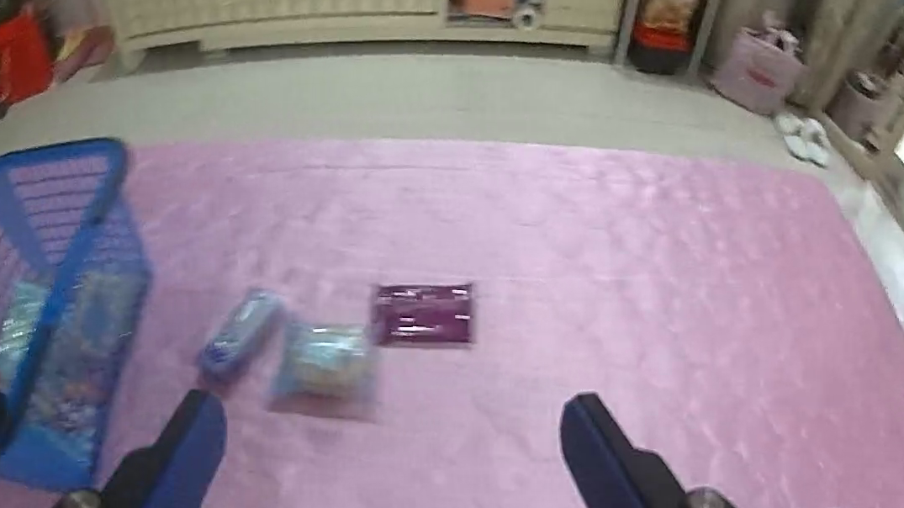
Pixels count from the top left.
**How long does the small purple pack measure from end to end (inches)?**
~2.8 inches

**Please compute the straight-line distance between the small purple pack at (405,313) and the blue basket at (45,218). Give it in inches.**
~12.5 inches

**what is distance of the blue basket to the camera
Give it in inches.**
~14.6 inches

